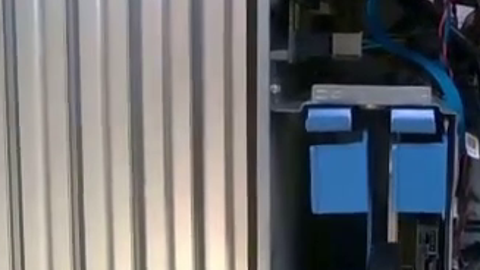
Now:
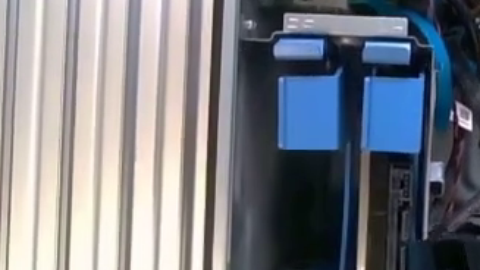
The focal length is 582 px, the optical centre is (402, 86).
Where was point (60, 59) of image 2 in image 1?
[63, 85]
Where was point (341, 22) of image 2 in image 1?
[367, 92]
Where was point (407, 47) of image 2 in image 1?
[431, 115]
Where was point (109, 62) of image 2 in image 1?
[113, 87]
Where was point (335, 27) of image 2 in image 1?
[361, 96]
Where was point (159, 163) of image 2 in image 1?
[169, 184]
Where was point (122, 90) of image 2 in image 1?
[128, 114]
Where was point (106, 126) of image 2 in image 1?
[114, 151]
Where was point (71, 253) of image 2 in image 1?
out of view
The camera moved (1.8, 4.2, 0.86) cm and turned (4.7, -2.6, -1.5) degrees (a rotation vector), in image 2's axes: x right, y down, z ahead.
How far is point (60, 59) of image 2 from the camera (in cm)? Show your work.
In image 1: (63, 85)
Lens distortion: small
Corrected for the turn = (63, 85) rotated by (-4.7, 2.6, 1.5) degrees = (96, 124)
Disparity in y = 124 - 59 = 65 px
Pixels from centre = 124 - 86 = 38 px
Depth = (focal length * move down - pixels from centre * move ahead) / disparity = (582 * 4.2 - 38 * 0.86) / 65 = (2444.4 - 32.68) / 65 = 2411.72 / 65 = 37.1 cm
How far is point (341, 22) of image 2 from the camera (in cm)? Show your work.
In image 1: (367, 92)
Lens distortion: small
Corrected for the turn = (367, 92) rotated by (-4.7, 2.6, 1.5) degrees = (393, 139)
Disparity in y = 139 - 22 = 117 px
Pixels from centre = 139 - 86 = 53 px
Depth = (focal length * move down - pixels from centre * move ahead) / disparity = (582 * 4.2 - 53 * 0.86) / 117 = (2444.4 - 45.58) / 117 = 2398.82 / 117 = 20.5 cm
